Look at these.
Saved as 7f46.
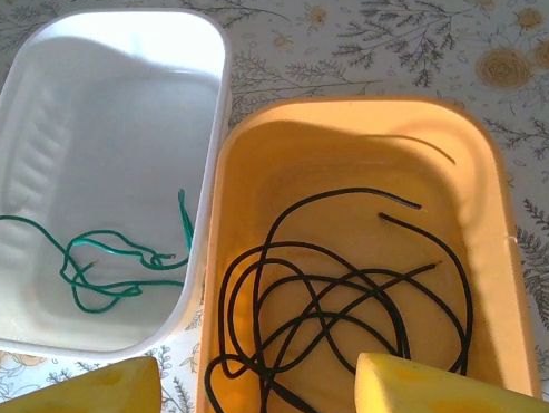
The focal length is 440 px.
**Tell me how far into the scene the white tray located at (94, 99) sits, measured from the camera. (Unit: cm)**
About 36.4 cm.

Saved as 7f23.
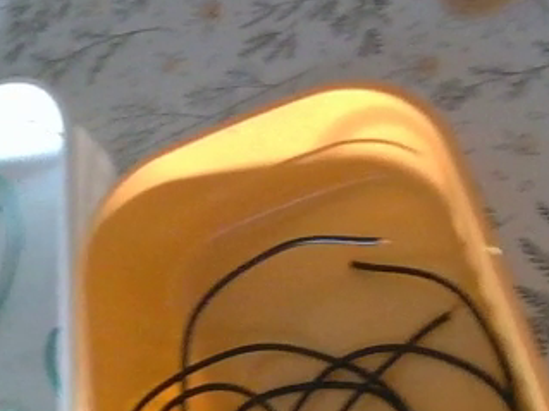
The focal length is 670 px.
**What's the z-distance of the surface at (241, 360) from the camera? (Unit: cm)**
About 30.6 cm.

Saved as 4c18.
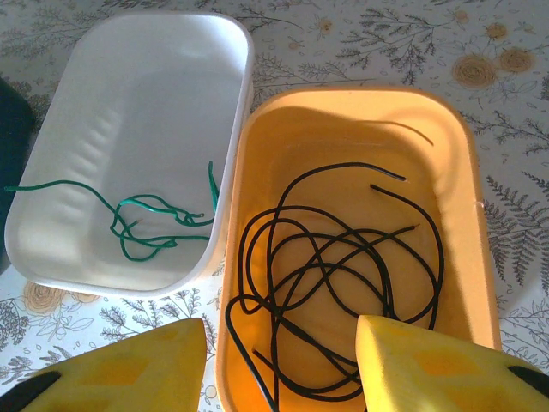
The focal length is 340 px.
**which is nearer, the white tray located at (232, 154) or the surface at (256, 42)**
The white tray located at (232, 154).

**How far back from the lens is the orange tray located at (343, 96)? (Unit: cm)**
About 25.4 cm.

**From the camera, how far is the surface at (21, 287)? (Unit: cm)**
About 29.6 cm.

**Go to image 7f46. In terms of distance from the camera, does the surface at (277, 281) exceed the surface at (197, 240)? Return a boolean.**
True

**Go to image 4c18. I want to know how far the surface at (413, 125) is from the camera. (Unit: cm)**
About 26.9 cm.

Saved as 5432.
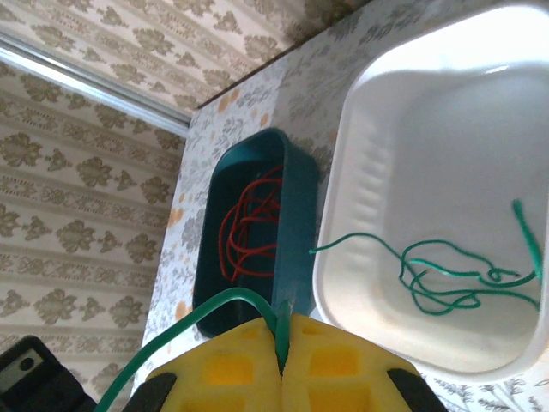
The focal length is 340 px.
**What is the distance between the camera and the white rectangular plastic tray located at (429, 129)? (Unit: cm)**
About 30.6 cm.

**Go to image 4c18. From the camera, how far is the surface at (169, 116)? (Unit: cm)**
About 33.4 cm.

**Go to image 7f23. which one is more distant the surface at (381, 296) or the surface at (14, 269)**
The surface at (14, 269).

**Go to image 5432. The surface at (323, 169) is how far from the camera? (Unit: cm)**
About 40.4 cm.

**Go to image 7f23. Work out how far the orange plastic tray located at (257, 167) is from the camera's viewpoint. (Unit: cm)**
About 30.6 cm.

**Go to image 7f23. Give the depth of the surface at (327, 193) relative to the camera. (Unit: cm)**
About 32.0 cm.

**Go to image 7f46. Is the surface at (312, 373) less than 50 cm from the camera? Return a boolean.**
True

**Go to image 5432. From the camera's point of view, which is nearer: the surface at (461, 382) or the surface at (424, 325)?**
The surface at (461, 382).

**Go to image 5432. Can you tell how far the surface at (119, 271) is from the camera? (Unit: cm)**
About 73.4 cm.

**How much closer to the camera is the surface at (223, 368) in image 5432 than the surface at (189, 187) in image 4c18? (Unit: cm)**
23.6 cm.

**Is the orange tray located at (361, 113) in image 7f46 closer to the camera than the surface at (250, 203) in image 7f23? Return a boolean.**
True

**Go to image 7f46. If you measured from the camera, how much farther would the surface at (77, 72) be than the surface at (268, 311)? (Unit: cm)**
About 6.3 cm.

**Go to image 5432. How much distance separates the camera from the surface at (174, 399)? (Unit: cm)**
About 5.6 cm.

